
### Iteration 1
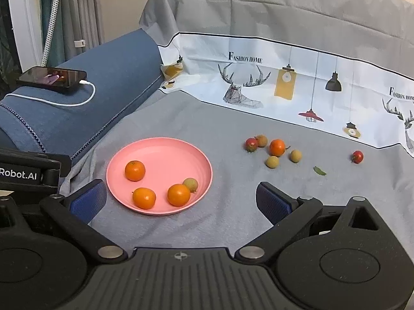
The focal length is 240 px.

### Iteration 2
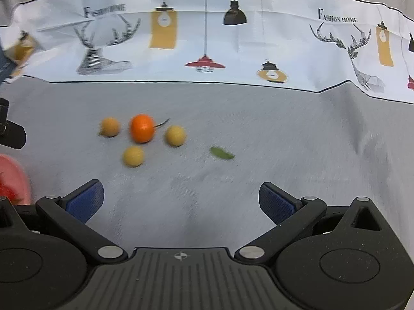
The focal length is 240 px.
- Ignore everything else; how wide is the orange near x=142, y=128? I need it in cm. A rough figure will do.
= 4
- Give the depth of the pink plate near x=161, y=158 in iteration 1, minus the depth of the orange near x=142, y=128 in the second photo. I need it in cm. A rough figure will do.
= 18
